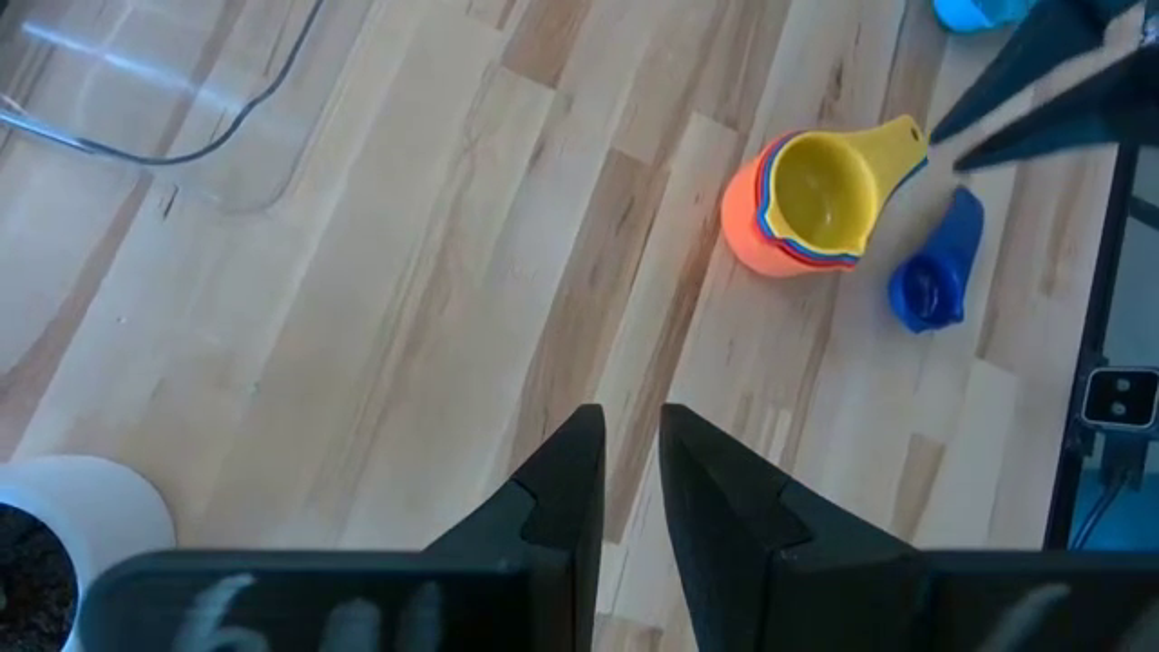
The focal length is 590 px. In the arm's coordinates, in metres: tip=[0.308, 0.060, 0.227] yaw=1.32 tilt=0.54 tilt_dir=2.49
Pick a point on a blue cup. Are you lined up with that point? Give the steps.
Blue cup: pixel (931, 278)
Spot straight below the gripper: (510, 421)
Offset right in the image ≈ 0.297 m
Offset up in the image ≈ 0.098 m
Image right, in the arm's axes = (cos(yaw), sin(yaw)) = (cos(1.32), sin(1.32)) = (0.248, 0.969)
Image up, in the arm's axes = (-sin(yaw), cos(yaw)) = (-0.969, 0.248)
Move = offset right × image right + offset up × image up = 0.297 × (0.248, 0.969) + 0.098 × (-0.969, 0.248) = (-0.021, 0.312) m
New position = tip + move = (0.308, 0.060) + (-0.021, 0.312) = (0.287, 0.372) m
Distance to move = √((-0.021)² + 0.312²) = 0.313 m
Lined up (within 0.02 m)? 0.313 ≥ 0.02, so no
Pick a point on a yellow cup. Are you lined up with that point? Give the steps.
Yellow cup: pixel (806, 196)
Spot straight below the gripper: (510, 421)
Offset right in the image ≈ 0.178 m
Offset up in the image ≈ 0.136 m
Image right, in the arm's axes = (cos(yaw), sin(yaw)) = (cos(1.32), sin(1.32)) = (0.248, 0.969)
Image up, in the arm's axes = (-sin(yaw), cos(yaw)) = (-0.969, 0.248)
Move = offset right × image right + offset up × image up = 0.178 × (0.248, 0.969) + 0.136 × (-0.969, 0.248) = (-0.088, 0.206) m
New position = tip + move = (0.308, 0.060) + (-0.088, 0.206) = (0.220, 0.266) m
Distance to move = √((-0.088)² + 0.206²) = 0.224 m
Lined up (within 0.02 m)? 0.224 ≥ 0.02, so no
